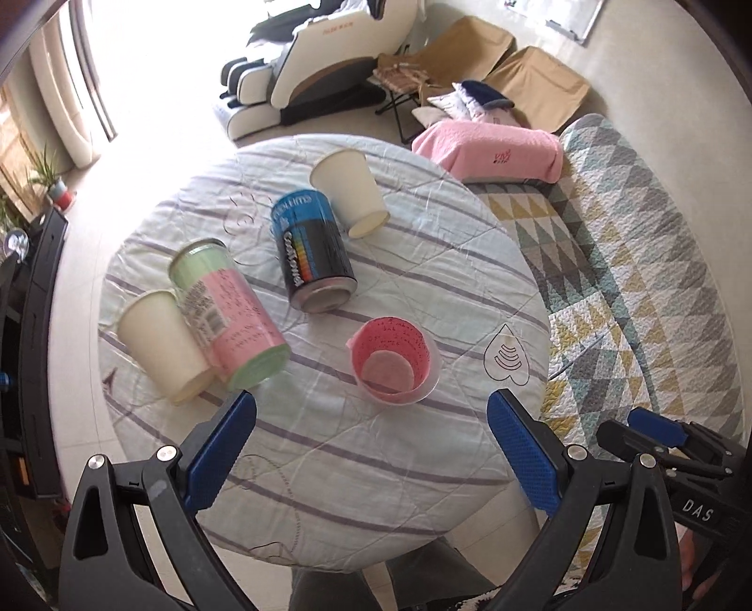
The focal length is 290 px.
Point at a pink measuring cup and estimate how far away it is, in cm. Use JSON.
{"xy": [395, 359], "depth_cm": 27.9}
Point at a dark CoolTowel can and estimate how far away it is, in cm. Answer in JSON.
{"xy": [317, 270], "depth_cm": 24.2}
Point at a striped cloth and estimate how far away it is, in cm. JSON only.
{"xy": [338, 482], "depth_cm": 22.5}
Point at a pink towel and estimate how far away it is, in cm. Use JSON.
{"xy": [468, 149], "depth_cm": 74.8}
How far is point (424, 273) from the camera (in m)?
0.324
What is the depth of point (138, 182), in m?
1.221
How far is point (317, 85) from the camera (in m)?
1.313
